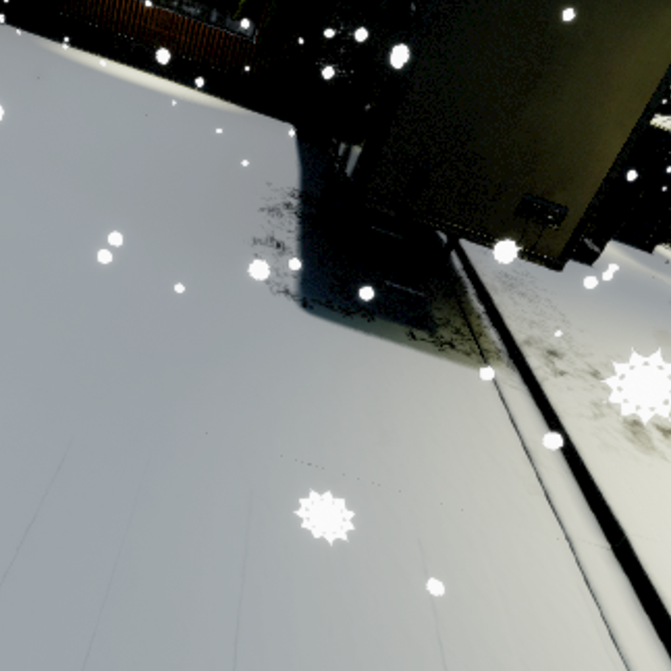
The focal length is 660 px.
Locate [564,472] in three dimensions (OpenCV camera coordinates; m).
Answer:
(2.24, 1.43, 7.00)

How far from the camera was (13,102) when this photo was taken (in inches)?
447

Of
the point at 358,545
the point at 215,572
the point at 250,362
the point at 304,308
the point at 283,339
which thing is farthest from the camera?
the point at 304,308

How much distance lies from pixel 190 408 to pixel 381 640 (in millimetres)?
2502

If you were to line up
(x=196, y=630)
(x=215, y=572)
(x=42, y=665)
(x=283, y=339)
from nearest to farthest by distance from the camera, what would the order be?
(x=42, y=665) < (x=196, y=630) < (x=215, y=572) < (x=283, y=339)

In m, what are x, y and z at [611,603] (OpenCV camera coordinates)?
(2.14, 2.14, 5.39)

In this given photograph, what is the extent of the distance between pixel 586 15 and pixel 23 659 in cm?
736

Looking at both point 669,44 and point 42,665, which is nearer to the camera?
point 42,665

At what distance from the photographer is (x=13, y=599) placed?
3.35 m

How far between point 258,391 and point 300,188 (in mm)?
7618

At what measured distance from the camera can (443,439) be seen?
6.82m

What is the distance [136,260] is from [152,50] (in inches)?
624

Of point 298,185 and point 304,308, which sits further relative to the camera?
point 298,185

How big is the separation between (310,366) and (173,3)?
1759cm

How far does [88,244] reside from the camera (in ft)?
25.2

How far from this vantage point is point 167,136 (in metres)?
13.0

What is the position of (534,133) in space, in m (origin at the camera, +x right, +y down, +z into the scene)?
(1.97, -2.00, 7.63)

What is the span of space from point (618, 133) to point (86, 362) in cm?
586

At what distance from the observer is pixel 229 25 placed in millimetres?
21121

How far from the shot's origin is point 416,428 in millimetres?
6818

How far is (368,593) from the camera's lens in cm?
451

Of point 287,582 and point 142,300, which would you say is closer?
point 287,582

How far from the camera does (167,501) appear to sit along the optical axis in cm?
451
